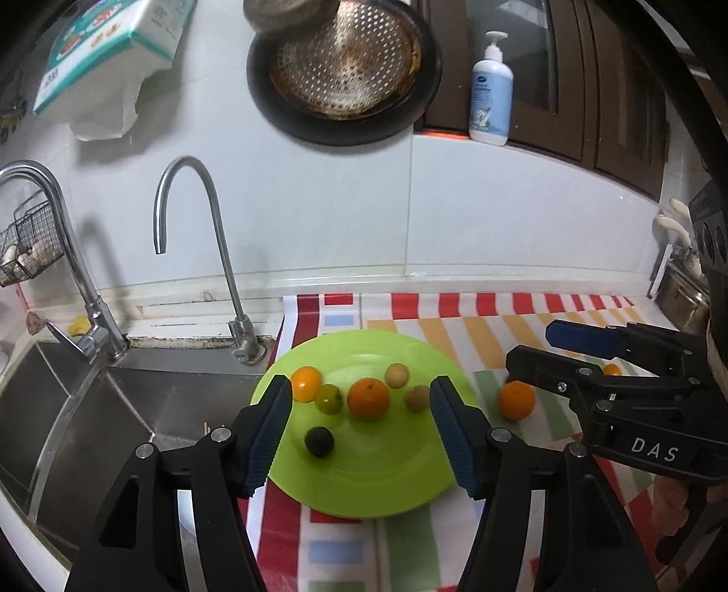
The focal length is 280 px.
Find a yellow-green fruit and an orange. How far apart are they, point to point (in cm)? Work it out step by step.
Yellow-green fruit: pixel (330, 401), depth ≈ 25.2 cm
Orange: pixel (367, 399), depth ≈ 24.2 cm
Gap across the image ≈ 3.6 cm
Depth gap = 25.2 - 24.2 = 1.0 cm
Distance = sqrt(gap across the image^2 + depth gap^2) = sqrt(3.6^2 + 1.0^2) = 3.7 cm
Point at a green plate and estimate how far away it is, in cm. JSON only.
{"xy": [387, 465], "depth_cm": 21.5}
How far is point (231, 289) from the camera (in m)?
0.299
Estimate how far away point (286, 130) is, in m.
0.276
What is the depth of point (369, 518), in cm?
16.5
